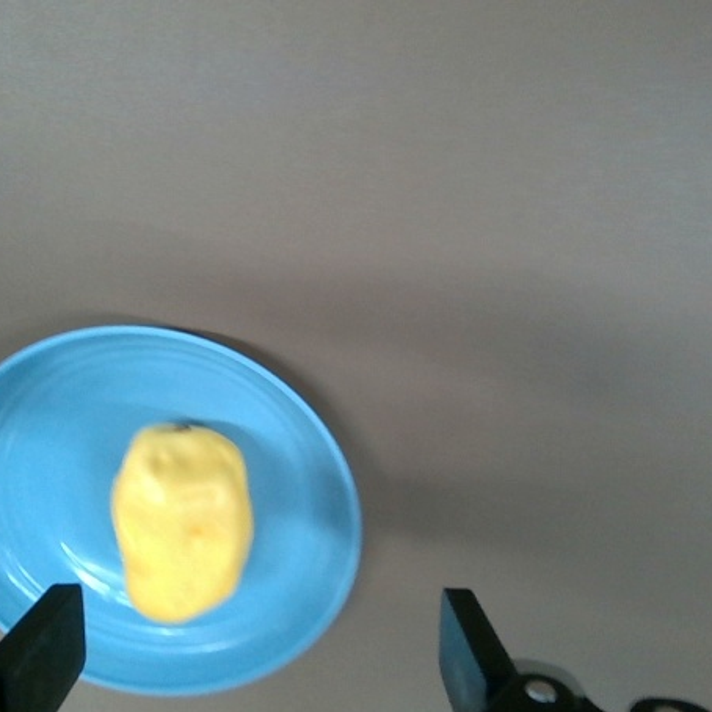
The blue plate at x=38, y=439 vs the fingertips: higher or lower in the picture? higher
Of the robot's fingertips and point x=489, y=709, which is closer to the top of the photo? the robot's fingertips
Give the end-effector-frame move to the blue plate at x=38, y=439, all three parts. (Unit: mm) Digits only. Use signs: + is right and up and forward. -116, 16, 127
